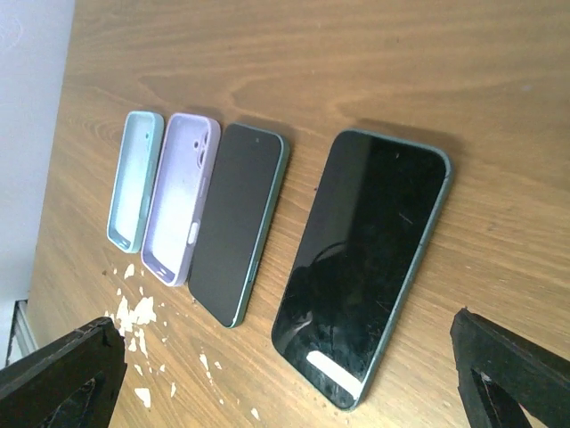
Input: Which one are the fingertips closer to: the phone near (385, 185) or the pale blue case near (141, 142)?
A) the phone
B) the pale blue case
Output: A
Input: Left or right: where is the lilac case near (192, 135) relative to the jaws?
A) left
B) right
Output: A
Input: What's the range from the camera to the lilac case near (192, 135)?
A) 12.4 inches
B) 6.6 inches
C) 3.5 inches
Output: A
